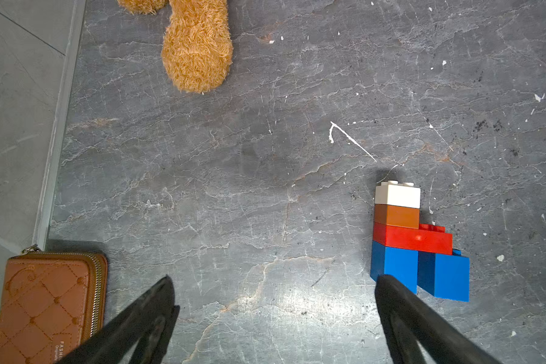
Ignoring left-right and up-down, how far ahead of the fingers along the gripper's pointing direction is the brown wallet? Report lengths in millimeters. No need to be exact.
77 millimeters.
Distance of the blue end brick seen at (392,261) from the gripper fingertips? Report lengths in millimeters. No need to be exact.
157 millimeters.
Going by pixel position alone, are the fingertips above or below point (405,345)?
Above.
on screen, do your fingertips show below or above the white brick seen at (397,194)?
Below.
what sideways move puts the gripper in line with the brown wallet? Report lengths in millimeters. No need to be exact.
Left: 238 millimeters.
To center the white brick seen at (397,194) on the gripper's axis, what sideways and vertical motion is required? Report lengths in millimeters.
Right: 121 millimeters, down: 21 millimeters.
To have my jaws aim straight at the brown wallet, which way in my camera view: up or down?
Down.
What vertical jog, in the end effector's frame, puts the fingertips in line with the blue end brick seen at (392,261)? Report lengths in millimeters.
Down: 73 millimeters.
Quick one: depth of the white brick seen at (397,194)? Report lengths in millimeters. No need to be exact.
207 millimeters.
